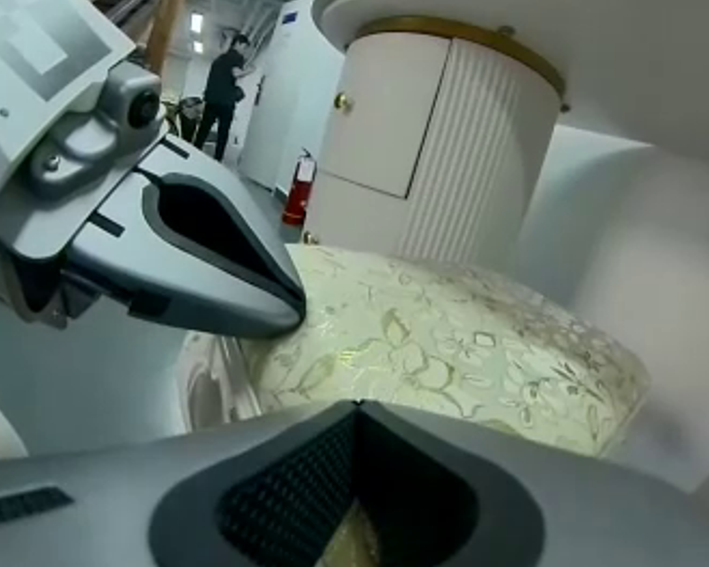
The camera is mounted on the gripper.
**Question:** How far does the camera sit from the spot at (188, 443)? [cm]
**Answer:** about 7.8 centimeters

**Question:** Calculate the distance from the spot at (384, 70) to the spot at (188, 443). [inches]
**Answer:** about 18.7 inches

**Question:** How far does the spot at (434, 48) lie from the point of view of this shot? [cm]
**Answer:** about 35.7 centimeters

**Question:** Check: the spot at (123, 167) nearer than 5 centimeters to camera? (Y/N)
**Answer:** N

